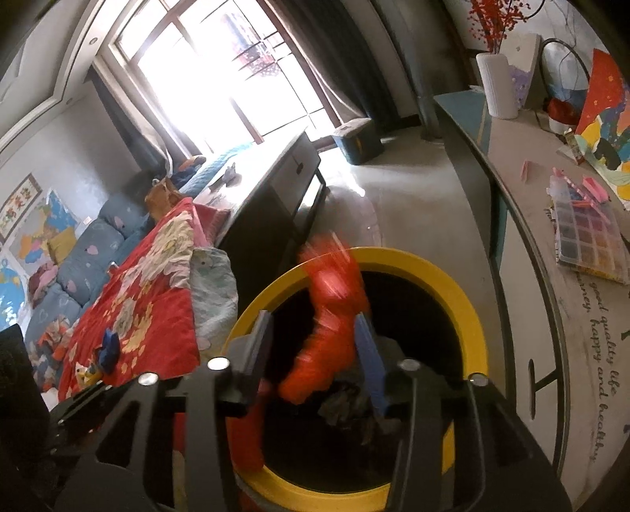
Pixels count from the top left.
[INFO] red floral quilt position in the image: x=141, y=291
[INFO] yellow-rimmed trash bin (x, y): x=464, y=307
